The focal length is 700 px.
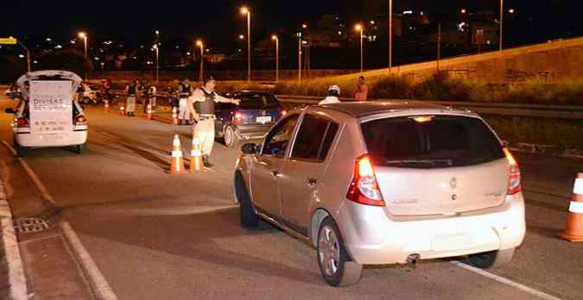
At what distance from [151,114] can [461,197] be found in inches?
1084

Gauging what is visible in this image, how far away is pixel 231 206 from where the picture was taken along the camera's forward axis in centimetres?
1076

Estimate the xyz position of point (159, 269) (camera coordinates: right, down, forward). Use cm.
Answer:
(-137, 124, 728)

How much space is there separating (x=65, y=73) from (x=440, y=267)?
1376 cm

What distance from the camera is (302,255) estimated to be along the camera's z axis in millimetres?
7750

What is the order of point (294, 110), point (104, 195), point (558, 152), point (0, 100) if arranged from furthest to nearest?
1. point (0, 100)
2. point (558, 152)
3. point (104, 195)
4. point (294, 110)

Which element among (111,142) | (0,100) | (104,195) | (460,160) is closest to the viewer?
(460,160)

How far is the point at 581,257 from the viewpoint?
7.41 m

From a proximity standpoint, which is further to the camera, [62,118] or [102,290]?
[62,118]

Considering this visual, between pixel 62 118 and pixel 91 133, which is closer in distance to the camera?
pixel 62 118

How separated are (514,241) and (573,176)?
7.85m

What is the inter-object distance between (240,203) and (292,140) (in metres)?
1.95

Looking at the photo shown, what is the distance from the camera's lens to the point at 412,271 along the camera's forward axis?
7.01 metres

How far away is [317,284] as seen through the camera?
6.64m

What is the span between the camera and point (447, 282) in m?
6.59

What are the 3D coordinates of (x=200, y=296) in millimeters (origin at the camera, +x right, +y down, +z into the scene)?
(-813, 1321, 6281)

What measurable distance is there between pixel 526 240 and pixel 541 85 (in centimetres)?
2178

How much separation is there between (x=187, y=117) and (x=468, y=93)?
1265cm

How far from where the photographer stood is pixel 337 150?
254 inches

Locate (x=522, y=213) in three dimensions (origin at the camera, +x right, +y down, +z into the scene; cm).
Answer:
(213, 59, 646)

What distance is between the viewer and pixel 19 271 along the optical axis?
716 cm

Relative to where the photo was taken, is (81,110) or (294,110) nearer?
(294,110)

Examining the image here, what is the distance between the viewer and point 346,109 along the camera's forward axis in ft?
22.4
